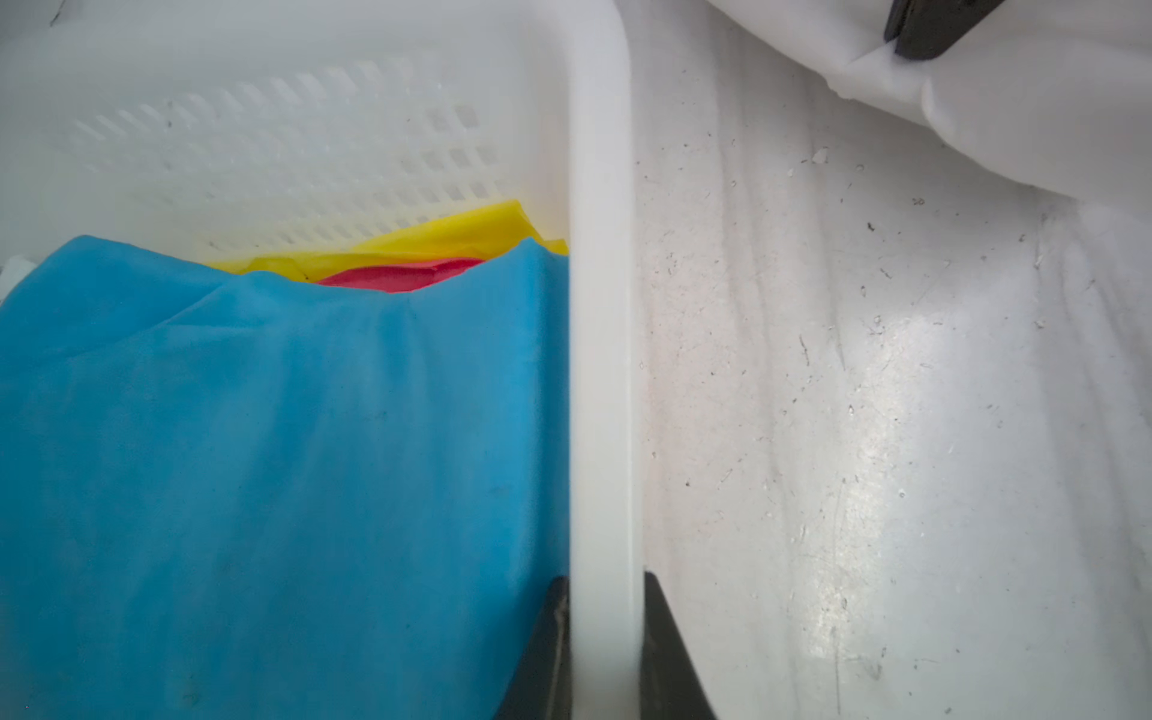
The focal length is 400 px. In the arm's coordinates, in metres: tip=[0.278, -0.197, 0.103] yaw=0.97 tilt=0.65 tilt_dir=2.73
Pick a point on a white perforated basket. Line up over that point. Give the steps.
White perforated basket: at (210, 128)
Where the gripper would land: (590, 588)
Error right in the image: about -0.127 m
Error up in the image: about 0.127 m
Image right, in the arm's axes = (cos(yaw), sin(yaw)) = (cos(0.97), sin(0.97)) = (0.565, 0.825)
Image up, in the arm's axes = (-sin(yaw), cos(yaw)) = (-0.825, 0.565)
Move = error right * image right + error up * image up = -0.127 * (0.565, 0.825) + 0.127 * (-0.825, 0.565) = (-0.177, -0.033) m
New position = tip + move = (0.278, -0.197) + (-0.177, -0.033) = (0.101, -0.230) m
Distance to move = sqrt((-0.177)^2 + (-0.033)^2) = 0.180 m
Already lined up (within 0.02 m)? 0.180 >= 0.02, so no
